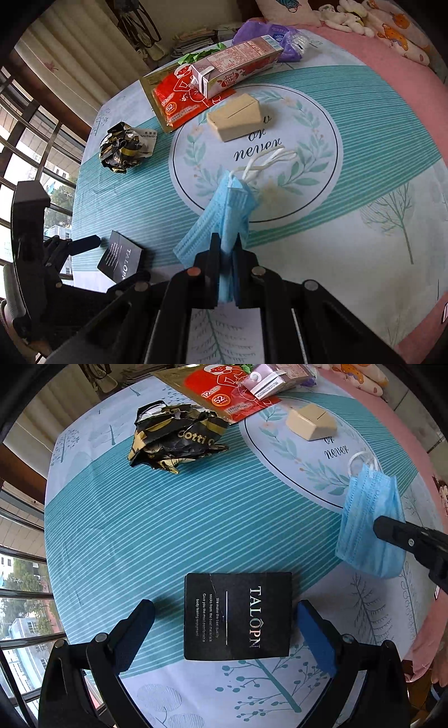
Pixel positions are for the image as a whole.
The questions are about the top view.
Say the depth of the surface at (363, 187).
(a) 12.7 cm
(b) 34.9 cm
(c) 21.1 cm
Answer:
a
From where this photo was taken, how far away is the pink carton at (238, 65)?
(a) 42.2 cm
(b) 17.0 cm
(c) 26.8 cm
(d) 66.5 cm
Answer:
b
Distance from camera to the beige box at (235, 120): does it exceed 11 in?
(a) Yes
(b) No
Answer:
b
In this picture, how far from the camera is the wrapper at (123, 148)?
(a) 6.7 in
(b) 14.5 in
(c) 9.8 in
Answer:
a
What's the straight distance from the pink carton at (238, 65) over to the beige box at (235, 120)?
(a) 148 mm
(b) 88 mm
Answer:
b
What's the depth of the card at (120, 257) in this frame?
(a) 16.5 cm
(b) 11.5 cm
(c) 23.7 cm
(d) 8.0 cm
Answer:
a
